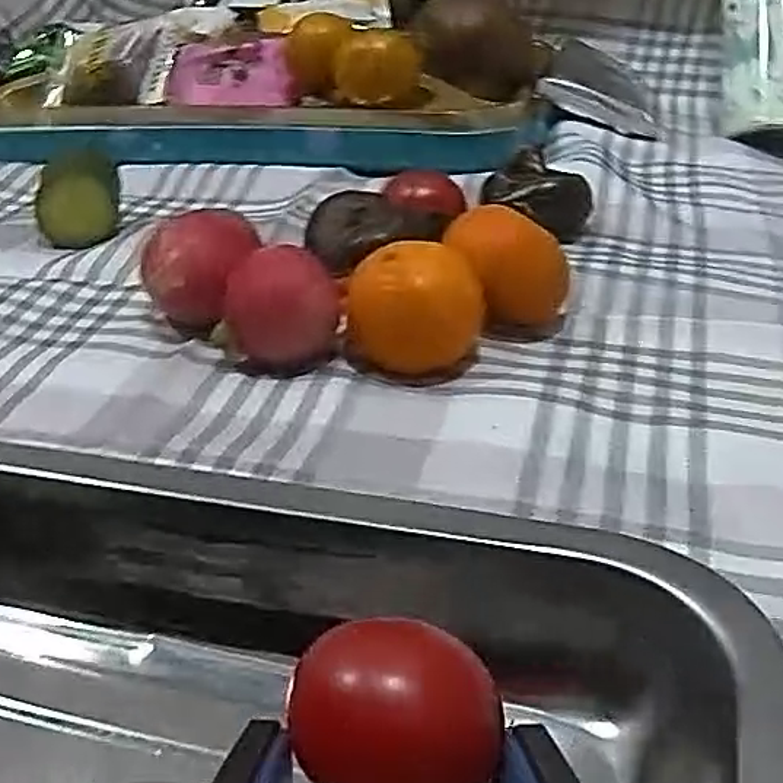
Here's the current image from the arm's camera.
<question>Towing the tangerine located at (x=411, y=304) and the cherry tomato located at (x=394, y=719) away from the lens together, is the cherry tomato located at (x=394, y=719) the trailing one?</question>
<answer>yes</answer>
<question>If this image were displayed mirrored, would the red fruit located at (x=193, y=251) show up on the left or right half?</question>
<answer>right</answer>
<question>A helper must lay a rope straight from the camera to one object. Which requires the shortest rope, the tangerine located at (x=411, y=304) or the cherry tomato located at (x=394, y=719)?</question>
<answer>the cherry tomato</answer>
